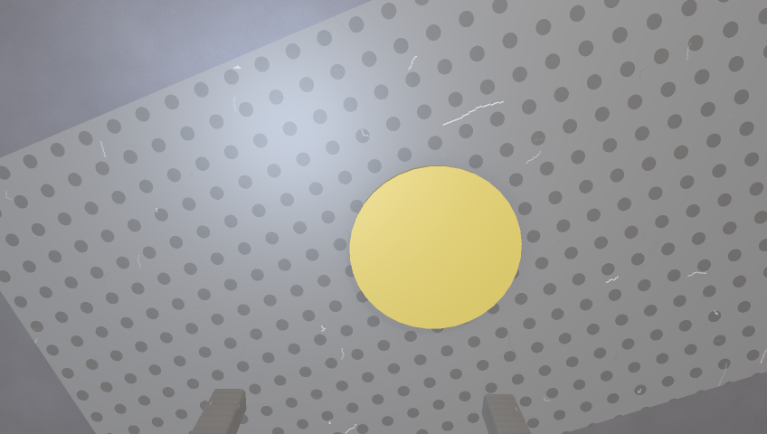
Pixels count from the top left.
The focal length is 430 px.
**Say how far the tool tip is from the coaster at 435,247. Tell me briefly.**
Around 4.6 inches, I'd say.

**Say how far the tool tip is from the surface at 210,275. Tell me briefly.**
Around 5.9 inches, I'd say.

**Say how far the tool tip is from the surface at 260,366. Tell me briefly.**
Around 6.0 inches, I'd say.

**Say how far the tool tip is from the surface at 225,59. Tell me briefly.**
Around 7.0 inches, I'd say.

